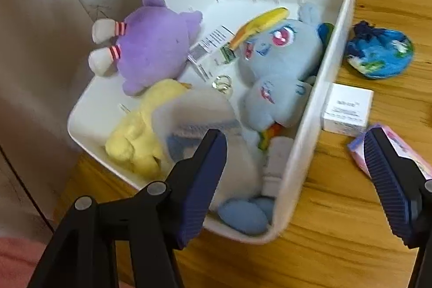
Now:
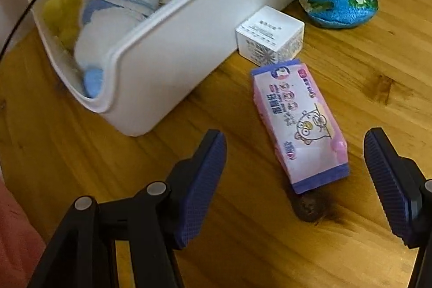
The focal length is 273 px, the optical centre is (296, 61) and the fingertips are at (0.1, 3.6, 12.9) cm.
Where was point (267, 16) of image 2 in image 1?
[340, 94]
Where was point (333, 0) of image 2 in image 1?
[383, 58]
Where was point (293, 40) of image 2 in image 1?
[368, 108]
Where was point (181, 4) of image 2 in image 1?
[305, 128]
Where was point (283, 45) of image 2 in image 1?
[366, 117]
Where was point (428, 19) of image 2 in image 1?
out of view
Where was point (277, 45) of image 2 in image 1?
[363, 120]
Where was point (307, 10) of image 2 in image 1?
[363, 72]
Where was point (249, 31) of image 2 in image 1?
[335, 115]
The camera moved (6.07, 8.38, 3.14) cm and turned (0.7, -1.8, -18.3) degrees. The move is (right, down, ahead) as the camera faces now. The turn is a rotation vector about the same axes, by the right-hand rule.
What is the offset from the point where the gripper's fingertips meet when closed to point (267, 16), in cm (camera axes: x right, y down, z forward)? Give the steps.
Same point in image 1: (340, 94)
Lens distortion: small
Without the rotation = (340, 94) rotated by (-0.7, 1.8, 18.3) degrees = (336, 111)
Shift in y = 111 - 16 = 95 px
Pixels from centre = 111 - 61 = 50 px
Depth = (focal length * move down - pixels from centre * move ahead) / shift = (273 * 8.38 - 50 * 3.14) / 95 = (2287.74 - 157) / 95 = 2130.74 / 95 = 22.4 cm
Right of the camera = (x - centre x) * depth / focal length = (267 - 296) * 22.4 / 273 = -2.4 cm
Down from the camera = (y - centre y) * depth / focal length = (16 - 61) * 22.4 / 273 = -3.7 cm
From the fingertips = (right, down, depth) - fingertips = (-2.4, -3.7, 22.4) - (0.1, 3.6, 12.9) = (-2.5, -7.3, 9.5) cm
Is that point where the fingertips would close? no
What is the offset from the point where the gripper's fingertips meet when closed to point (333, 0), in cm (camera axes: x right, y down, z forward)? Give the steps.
Same point in image 1: (383, 58)
Lens distortion: small
Without the rotation = (383, 58) rotated by (-0.7, 1.8, 18.3) degrees = (388, 90)
Shift in y = 90 - 0 = 90 px
Pixels from centre = 90 - 61 = 29 px
Depth = (focal length * move down - pixels from centre * move ahead) / shift = (273 * 8.38 - 29 * 3.14) / 90 = (2287.74 - 91.06) / 90 = 2196.68 / 90 = 24.4 cm
Right of the camera = (x - centre x) * depth / focal length = (333 - 296) * 24.4 / 273 = 3.3 cm
Down from the camera = (y - centre y) * depth / focal length = (0 - 61) * 24.4 / 273 = -5.5 cm
From the fingertips = (right, down, depth) - fingertips = (3.3, -5.5, 24.4) - (0.1, 3.6, 12.9) = (3.2, -9.1, 11.5) cm
Is that point where the fingertips would close? no
